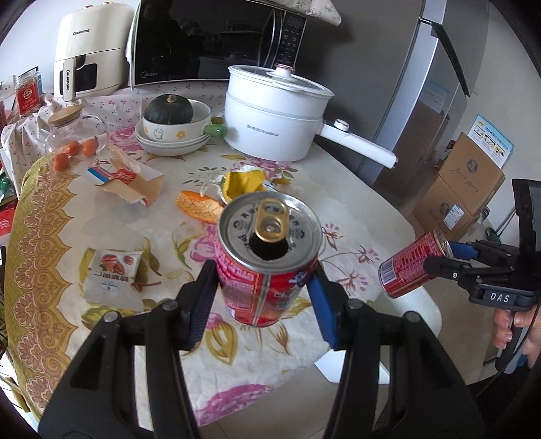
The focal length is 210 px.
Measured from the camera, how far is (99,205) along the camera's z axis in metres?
0.263

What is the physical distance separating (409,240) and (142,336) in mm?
470

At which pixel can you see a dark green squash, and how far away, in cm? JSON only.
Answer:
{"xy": [169, 109], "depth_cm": 33.3}

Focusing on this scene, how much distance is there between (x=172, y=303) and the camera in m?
0.074

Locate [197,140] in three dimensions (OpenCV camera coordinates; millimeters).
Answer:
(-126, -142, 380)

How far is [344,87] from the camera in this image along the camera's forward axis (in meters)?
0.558

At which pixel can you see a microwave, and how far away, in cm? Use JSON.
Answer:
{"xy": [216, 41], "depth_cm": 37.2}

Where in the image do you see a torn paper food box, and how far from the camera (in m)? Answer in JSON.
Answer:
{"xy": [132, 181], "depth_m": 0.279}

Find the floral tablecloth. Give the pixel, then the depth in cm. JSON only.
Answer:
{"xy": [355, 216], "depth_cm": 37.5}

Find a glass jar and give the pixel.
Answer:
(68, 130)

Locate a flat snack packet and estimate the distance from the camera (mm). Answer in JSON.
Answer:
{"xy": [113, 275], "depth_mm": 178}

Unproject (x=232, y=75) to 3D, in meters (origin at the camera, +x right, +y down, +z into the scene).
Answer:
(-0.058, -0.272, 0.344)

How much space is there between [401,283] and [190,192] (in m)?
0.304

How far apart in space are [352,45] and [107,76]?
2.428 feet

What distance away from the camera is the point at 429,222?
0.896m

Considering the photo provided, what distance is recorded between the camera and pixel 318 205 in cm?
37.4

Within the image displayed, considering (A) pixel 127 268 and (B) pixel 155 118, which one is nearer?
(A) pixel 127 268

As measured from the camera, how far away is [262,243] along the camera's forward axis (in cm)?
8.6

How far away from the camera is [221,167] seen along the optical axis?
1.292 ft

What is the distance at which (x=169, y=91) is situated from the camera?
0.442 m

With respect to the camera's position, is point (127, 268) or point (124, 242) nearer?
point (127, 268)

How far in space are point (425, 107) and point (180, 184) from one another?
684 mm

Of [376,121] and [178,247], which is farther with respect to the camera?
[376,121]
